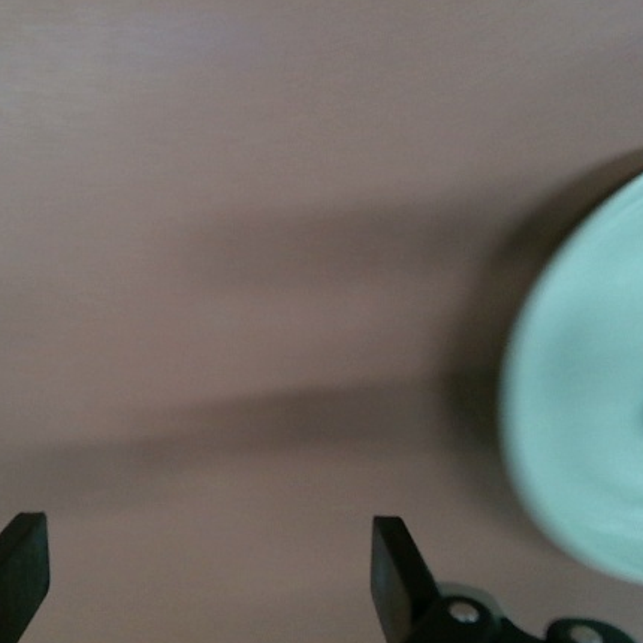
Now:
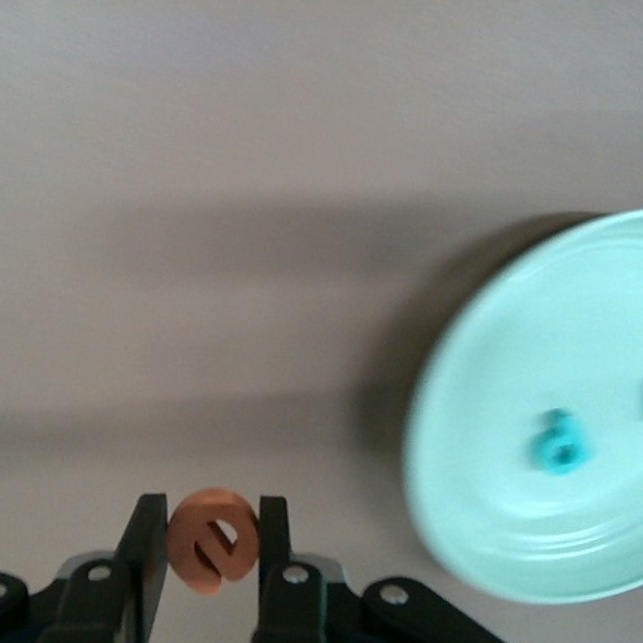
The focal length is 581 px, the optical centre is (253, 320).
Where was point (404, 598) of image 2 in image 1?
on the gripper
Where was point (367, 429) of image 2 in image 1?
[459, 413]
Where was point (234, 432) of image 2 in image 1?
[320, 430]
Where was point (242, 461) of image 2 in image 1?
[334, 458]
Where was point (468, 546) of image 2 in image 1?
[594, 529]
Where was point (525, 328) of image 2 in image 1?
[620, 283]
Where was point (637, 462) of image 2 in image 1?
out of view
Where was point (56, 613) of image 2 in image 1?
on the gripper
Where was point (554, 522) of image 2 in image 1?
out of view
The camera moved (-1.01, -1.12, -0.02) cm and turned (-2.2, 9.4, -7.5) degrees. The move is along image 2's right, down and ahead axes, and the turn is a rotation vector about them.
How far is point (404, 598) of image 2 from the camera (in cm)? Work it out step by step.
Same point in image 1: it moves with the camera, so can't triangulate
Depth ≈ 10.6 cm
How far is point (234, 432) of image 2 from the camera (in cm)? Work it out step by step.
Same point in image 1: (320, 430)
Lens distortion: small
Without the rotation = (320, 430) rotated by (2.2, -9.4, 7.5) degrees = (211, 408)
Shift in y = 408 − 432 = -24 px
Pixels from centre = 408 − 320 = 88 px
Depth = (focal length × move down − pixels from centre × move ahead) / shift = (581 × (-1.12) − 88 × (-0.02)) / (-24) = (-650.72 − (-1.76)) / (-24) = -648.96 / (-24) = 27.0 cm
